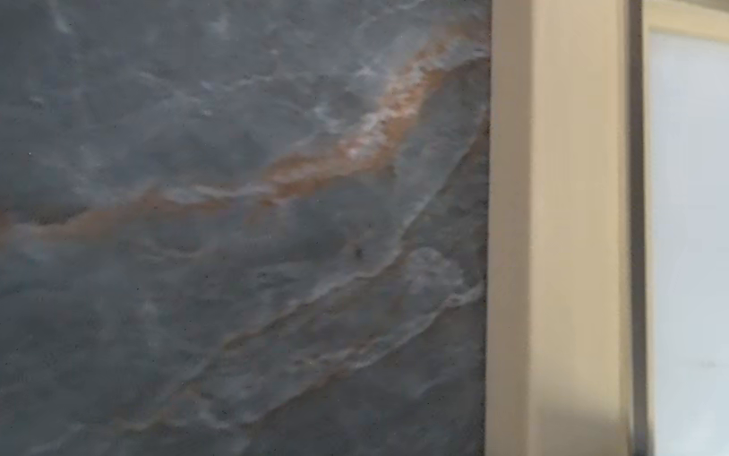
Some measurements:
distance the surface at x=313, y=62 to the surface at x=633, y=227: 57 millimeters
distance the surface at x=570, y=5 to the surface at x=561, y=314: 44 millimeters
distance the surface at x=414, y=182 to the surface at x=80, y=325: 48 millimeters
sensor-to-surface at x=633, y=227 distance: 90 millimeters
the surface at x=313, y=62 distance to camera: 100 millimeters
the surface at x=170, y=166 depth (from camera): 99 millimeters
